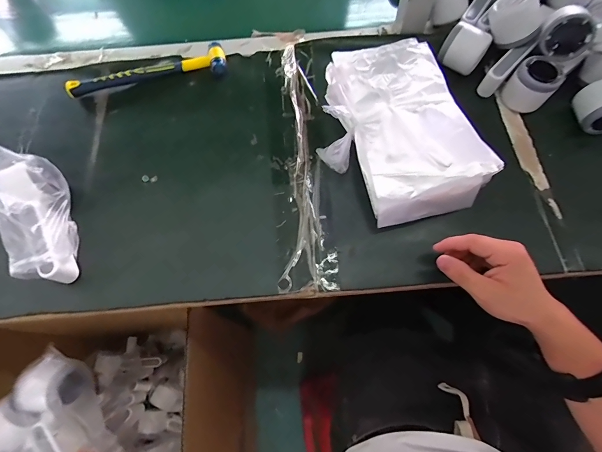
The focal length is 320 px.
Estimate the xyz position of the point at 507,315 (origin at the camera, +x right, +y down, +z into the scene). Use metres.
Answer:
(0.217, 0.094, 0.341)

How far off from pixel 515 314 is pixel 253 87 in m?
0.466

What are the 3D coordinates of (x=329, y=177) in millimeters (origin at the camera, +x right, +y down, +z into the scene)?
(40, -67, 446)

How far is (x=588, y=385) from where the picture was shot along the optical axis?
33.2cm

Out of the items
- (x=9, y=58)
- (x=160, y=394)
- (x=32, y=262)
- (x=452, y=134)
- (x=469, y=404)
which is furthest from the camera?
(x=160, y=394)

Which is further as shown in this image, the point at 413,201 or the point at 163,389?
the point at 163,389

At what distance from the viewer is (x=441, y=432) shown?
43.2cm

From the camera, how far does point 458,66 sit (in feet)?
1.632

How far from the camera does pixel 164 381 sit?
805 millimetres

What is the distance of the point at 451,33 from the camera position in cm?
48.4

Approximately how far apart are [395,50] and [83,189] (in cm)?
48.4

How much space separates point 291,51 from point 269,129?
5.80 inches

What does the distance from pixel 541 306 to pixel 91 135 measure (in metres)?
0.619

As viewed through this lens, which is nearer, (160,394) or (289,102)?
(289,102)

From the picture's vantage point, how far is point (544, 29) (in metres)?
0.448

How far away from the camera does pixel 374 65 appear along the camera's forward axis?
44.6cm

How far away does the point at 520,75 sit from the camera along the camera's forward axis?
44.1cm

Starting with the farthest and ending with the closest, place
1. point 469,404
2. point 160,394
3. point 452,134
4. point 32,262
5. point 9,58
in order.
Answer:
point 160,394 → point 9,58 → point 469,404 → point 452,134 → point 32,262

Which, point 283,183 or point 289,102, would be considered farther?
point 289,102

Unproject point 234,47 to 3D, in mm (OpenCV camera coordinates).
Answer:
(-111, -298, 540)

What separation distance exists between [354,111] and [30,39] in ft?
6.364

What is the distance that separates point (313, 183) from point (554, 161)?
0.332 meters

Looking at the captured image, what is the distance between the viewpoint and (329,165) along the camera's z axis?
439 millimetres
